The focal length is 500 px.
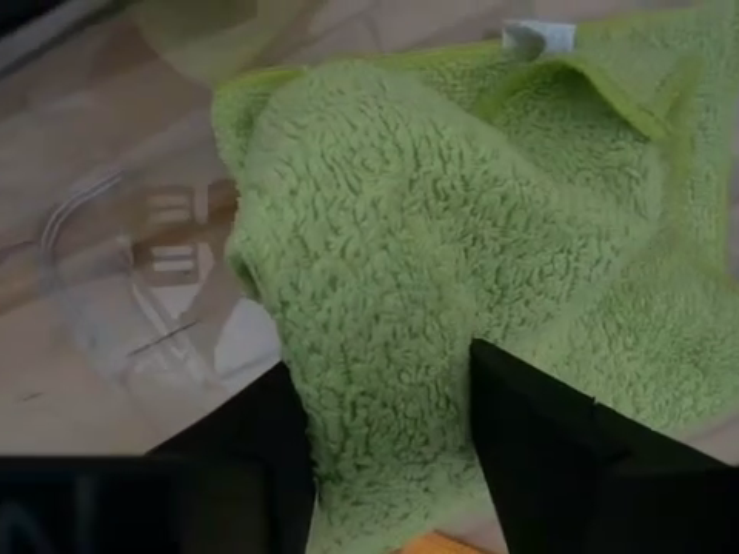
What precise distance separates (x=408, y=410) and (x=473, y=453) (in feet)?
0.06

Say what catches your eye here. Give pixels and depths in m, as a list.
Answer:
- lime towel (481, 263): 0.111 m

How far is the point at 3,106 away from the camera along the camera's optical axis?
0.13 m

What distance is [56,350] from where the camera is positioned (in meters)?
0.15

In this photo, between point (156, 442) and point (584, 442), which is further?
point (156, 442)

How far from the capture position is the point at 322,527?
0.303 feet

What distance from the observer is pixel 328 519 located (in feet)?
0.30

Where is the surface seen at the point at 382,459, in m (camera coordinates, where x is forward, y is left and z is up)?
(0.092, -0.002, -0.034)

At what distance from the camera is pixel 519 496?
81 mm

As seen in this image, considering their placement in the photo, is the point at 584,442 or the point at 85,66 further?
the point at 85,66

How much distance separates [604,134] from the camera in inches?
5.44

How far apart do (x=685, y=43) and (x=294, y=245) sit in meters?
0.14

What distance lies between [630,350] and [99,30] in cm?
17.1

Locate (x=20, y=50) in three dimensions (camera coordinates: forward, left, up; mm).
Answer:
(125, 90, 58)

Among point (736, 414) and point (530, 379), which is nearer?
point (530, 379)

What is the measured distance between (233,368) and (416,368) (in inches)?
3.46

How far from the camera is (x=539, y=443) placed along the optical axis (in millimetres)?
74

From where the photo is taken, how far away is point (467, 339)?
0.10 m
